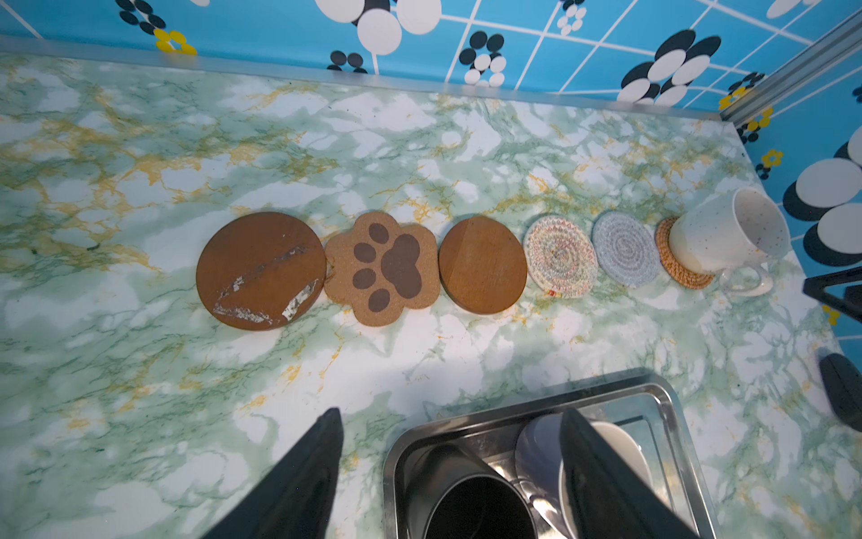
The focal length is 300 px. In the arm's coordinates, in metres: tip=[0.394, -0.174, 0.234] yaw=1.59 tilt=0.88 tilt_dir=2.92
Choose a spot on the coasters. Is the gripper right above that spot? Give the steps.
Coasters: at (483, 264)
Going straight down, the gripper lands at: (383, 394)
Gap right in the picture ≈ 0.107 m
Gap up in the picture ≈ 0.131 m
Picture right, in the arm's axes = (cos(yaw), sin(yaw)) = (cos(1.59), sin(1.59)) = (-0.019, 1.000)
Picture up, in the arm's axes = (-sin(yaw), cos(yaw)) = (-1.000, -0.019)
Move = gap right * picture right + gap up * picture up = 0.107 * (-0.019, 1.000) + 0.131 * (-1.000, -0.019) = (-0.133, 0.105) m
Target = tip + move = (0.394, -0.174) + (-0.133, 0.105) = (0.261, -0.069) m
Length of the move = sqrt((-0.133)^2 + 0.105^2) = 0.169 m
Lined up (within 0.02 m)? 0.169 >= 0.02, so no
